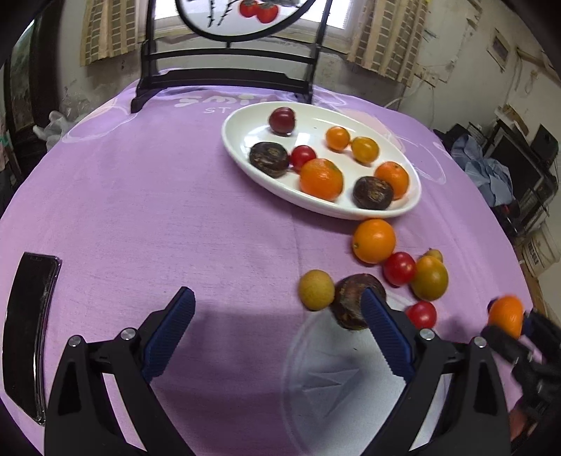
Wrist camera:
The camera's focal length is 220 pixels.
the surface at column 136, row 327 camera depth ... 11.2 centimeters
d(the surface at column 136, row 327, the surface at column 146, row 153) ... 20.4 centimeters
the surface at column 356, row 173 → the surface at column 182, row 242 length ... 21.8 centimeters
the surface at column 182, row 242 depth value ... 15.9 centimeters
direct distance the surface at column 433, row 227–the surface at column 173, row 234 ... 29.9 centimeters
